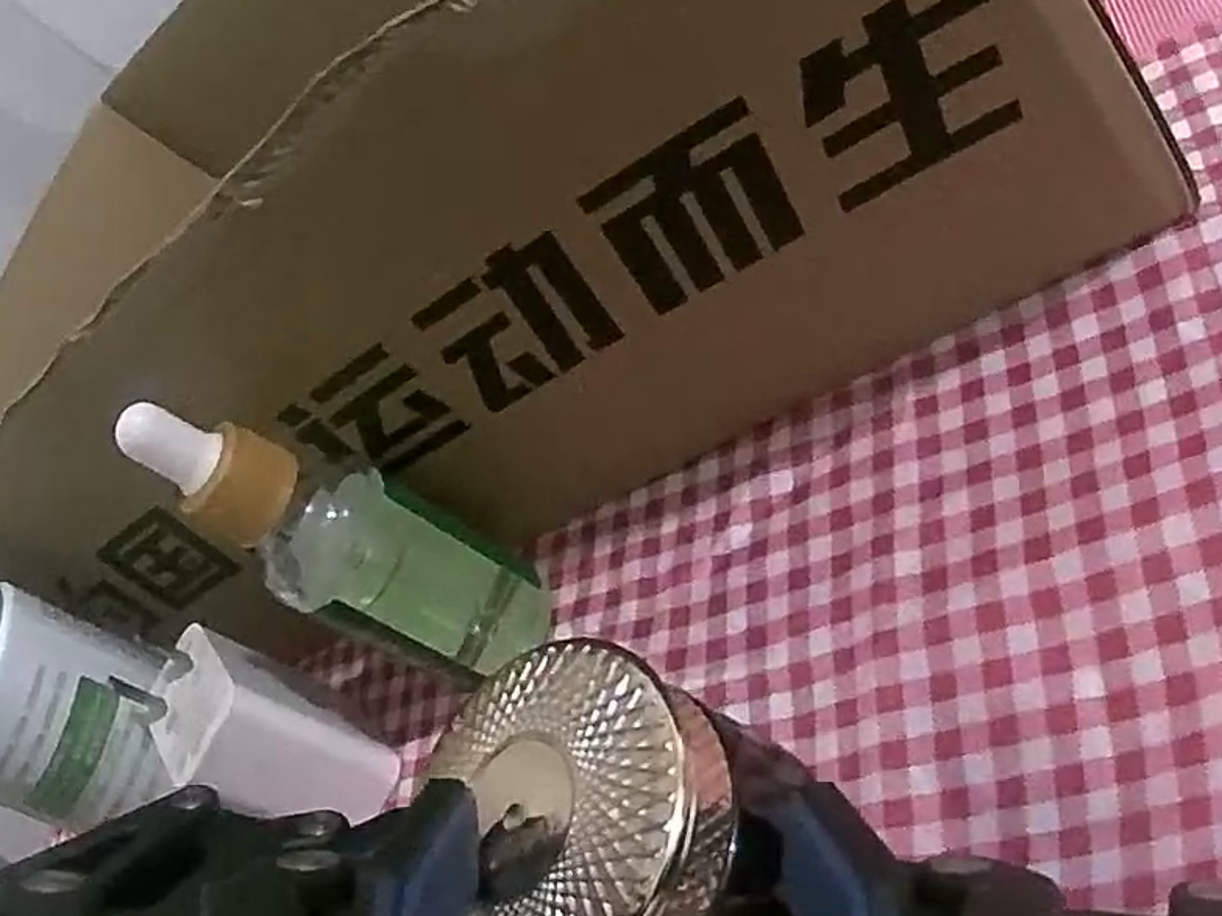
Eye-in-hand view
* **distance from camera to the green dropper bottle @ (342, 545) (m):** 0.221
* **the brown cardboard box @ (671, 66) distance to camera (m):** 0.160
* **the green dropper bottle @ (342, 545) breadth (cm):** 3.1
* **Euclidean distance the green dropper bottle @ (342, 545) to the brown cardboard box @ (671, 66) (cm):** 11.1
